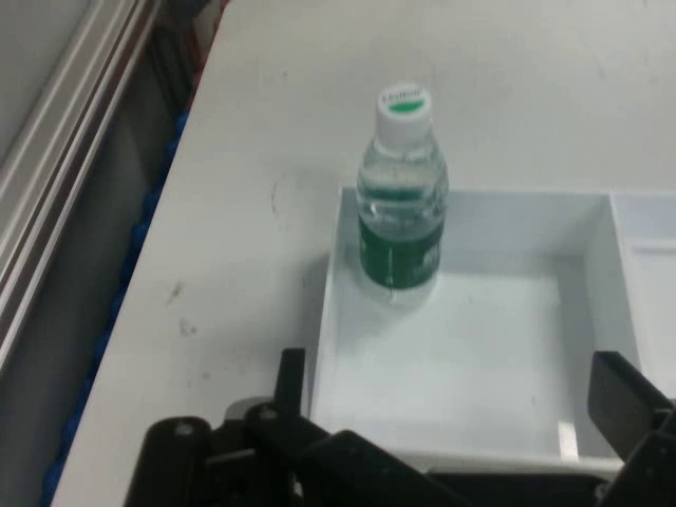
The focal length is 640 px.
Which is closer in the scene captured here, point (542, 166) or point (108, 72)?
point (542, 166)

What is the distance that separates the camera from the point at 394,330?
49.2cm

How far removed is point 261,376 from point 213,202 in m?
0.181

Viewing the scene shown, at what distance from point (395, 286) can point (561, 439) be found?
0.501 ft

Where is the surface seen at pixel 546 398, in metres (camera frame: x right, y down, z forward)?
(0.146, 0.103, 0.453)

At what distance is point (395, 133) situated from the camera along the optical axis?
0.371 meters

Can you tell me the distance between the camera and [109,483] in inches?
17.31

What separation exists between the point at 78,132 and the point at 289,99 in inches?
9.88

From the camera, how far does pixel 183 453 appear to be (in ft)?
0.375

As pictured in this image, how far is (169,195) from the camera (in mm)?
588

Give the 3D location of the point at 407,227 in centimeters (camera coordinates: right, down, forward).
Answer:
(4.5, -1.7, 41.6)

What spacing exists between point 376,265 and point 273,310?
0.103 meters

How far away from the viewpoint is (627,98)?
2.041 feet

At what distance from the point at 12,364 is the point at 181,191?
1.012ft

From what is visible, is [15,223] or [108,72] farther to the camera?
[108,72]

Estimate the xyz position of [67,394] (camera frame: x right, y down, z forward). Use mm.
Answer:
(-353, 184, 839)

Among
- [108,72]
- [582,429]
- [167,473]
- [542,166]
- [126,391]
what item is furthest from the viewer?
[108,72]

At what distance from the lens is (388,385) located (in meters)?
0.466

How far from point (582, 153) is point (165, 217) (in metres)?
0.382

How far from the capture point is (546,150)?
59.1cm

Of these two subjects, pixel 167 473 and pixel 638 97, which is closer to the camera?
pixel 167 473

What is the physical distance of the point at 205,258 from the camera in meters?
0.545

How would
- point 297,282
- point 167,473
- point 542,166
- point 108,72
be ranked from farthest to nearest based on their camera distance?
point 108,72 > point 542,166 > point 297,282 > point 167,473
